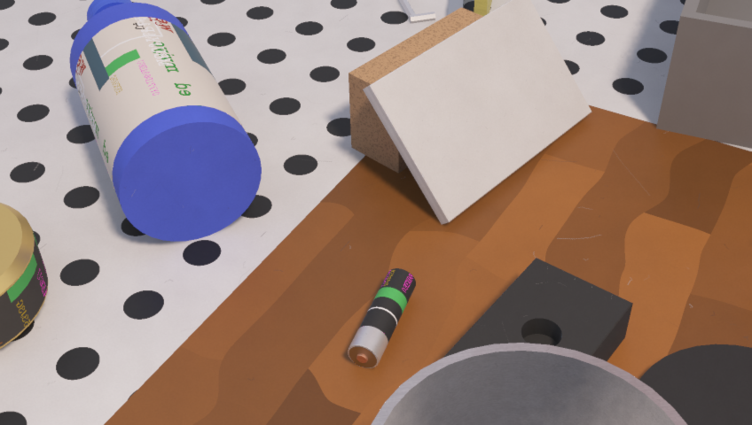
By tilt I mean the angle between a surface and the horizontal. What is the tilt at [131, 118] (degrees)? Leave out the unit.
32

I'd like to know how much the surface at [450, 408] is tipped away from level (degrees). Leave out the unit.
90

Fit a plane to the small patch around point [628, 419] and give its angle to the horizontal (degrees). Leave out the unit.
90

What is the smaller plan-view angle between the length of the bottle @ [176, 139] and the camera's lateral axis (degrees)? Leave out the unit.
66

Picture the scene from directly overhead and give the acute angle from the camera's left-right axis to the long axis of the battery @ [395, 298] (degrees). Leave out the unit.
69

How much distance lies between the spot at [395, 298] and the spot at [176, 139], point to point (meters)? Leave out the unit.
0.124

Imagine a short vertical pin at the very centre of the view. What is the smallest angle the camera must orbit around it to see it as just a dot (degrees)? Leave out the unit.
49

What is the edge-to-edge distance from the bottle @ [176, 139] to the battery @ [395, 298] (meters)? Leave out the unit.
0.082

